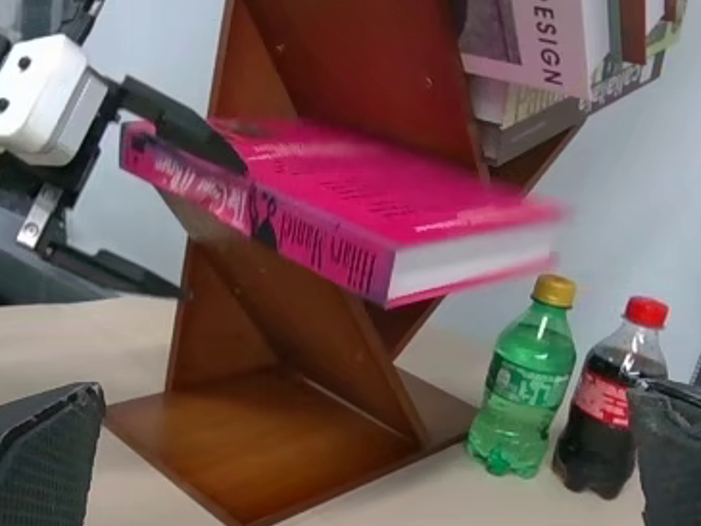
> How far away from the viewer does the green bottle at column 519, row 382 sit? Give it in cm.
Around 55.9 cm
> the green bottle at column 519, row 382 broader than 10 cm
No
